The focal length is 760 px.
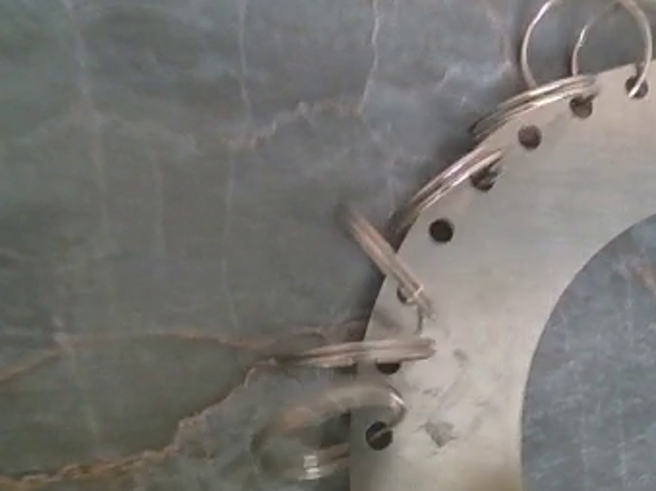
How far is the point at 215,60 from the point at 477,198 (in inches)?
1.91

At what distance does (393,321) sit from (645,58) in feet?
0.260

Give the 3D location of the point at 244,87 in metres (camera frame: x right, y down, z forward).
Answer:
(-0.012, -0.023, 0.117)

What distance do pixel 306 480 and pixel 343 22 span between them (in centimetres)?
7.3

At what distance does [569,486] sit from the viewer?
139 millimetres

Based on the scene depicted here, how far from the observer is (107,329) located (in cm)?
10.7

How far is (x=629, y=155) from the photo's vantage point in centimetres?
14.6

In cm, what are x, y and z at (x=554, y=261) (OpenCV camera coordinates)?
(4.2, 0.3, 13.8)

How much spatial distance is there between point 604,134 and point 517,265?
3.3 centimetres

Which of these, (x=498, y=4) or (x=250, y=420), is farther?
(x=498, y=4)

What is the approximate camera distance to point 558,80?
0.142 meters

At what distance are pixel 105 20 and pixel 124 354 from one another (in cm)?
4.6

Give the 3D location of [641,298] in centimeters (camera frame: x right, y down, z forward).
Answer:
(6.4, 1.1, 14.9)

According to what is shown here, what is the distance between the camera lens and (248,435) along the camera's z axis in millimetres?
115

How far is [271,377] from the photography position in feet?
0.382

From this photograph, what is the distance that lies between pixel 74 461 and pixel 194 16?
6.4 cm

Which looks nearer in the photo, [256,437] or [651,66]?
[256,437]

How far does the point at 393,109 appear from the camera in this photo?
0.127 m

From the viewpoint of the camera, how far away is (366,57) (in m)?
0.125

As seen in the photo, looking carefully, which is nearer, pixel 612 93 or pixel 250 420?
pixel 250 420

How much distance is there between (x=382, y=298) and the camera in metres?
0.123
